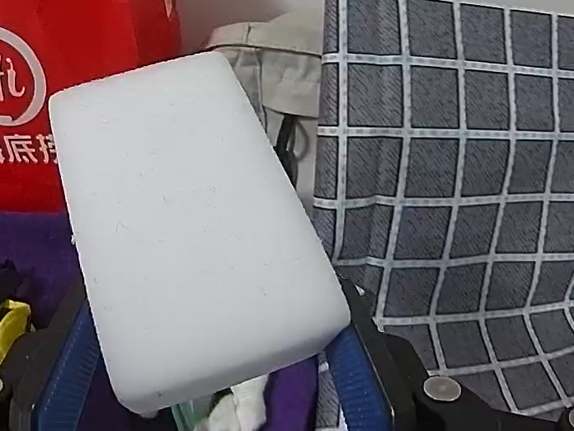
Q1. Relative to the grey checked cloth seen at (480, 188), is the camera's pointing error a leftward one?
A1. yes

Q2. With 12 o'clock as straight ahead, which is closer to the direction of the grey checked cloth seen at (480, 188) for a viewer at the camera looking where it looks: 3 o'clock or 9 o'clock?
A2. 3 o'clock

